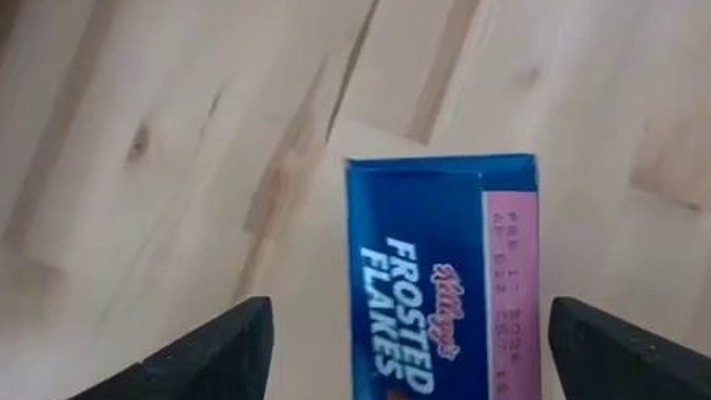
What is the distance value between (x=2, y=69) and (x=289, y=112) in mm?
142

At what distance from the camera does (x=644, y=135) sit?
8.90 inches

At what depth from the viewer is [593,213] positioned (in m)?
0.223

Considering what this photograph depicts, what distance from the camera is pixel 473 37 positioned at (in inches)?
9.37

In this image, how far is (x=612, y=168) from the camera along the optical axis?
225 mm

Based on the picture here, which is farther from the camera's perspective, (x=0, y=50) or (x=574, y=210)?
(x=0, y=50)

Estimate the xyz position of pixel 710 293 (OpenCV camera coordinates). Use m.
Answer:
(0.152, 0.040, 0.215)

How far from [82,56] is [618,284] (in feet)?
0.876

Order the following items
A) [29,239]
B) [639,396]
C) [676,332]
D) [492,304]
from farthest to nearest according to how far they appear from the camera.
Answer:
[29,239] > [676,332] > [492,304] > [639,396]

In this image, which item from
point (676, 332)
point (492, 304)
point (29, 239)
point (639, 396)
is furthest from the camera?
point (29, 239)

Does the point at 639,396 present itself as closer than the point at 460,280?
Yes

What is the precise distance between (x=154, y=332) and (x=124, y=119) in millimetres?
100

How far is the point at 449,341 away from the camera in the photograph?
0.103 m

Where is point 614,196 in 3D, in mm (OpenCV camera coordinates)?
(113, -2, 224)

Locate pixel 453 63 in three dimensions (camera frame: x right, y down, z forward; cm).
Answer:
(4.5, -6.2, 23.7)

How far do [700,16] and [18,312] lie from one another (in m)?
0.338

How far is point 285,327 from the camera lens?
228 mm

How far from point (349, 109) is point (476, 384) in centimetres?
16.0

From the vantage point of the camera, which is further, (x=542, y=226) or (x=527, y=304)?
(x=542, y=226)

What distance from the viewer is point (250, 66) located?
0.245 meters

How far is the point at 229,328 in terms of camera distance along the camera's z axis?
0.087 meters

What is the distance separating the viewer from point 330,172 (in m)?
0.235

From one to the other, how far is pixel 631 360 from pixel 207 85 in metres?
0.217
